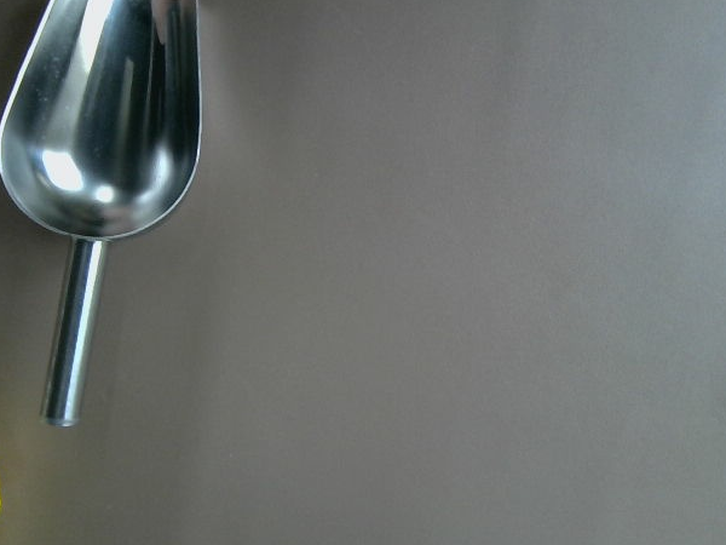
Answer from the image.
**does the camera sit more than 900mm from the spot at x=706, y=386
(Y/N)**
N.

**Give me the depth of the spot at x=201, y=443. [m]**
~0.35m.

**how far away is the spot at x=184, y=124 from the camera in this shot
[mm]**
~293mm.

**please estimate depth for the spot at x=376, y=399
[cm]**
~35cm.

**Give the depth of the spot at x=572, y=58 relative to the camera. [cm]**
~33cm.

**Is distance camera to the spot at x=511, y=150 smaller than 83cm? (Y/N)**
Y.

